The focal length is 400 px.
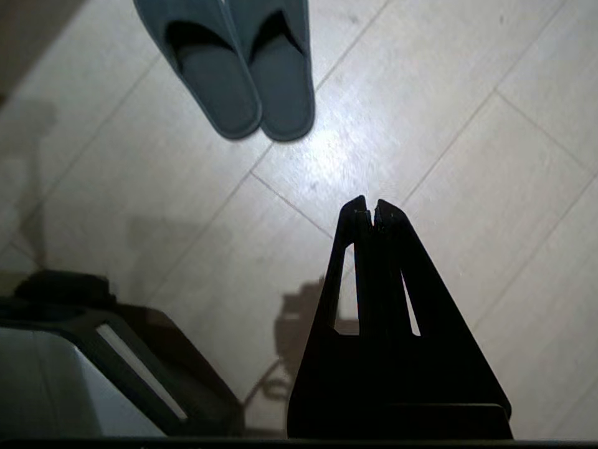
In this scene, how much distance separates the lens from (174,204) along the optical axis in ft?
1.93

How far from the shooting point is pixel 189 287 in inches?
23.31

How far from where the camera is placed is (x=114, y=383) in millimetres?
351

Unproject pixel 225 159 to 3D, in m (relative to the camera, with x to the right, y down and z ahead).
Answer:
(-0.101, -0.091, 0.580)

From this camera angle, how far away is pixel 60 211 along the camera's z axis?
59.7 cm

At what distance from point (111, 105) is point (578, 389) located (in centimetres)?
79.6

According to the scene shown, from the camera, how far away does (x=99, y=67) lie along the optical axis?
0.58m

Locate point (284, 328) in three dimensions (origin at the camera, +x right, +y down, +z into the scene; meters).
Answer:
(-0.018, 0.150, 0.587)

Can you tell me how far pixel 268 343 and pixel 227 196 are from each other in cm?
22.0

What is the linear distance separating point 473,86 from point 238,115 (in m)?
0.34

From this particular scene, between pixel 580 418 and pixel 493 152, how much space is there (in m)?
0.42

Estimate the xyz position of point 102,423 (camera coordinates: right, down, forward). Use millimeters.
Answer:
(-163, 166, 352)

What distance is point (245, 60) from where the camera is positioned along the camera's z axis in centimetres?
55.4

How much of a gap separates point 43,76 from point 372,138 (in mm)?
462

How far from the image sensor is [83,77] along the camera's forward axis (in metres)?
0.58

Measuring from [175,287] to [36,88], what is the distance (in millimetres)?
332

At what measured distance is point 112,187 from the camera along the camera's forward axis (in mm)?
591

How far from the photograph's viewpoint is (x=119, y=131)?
58.5 centimetres
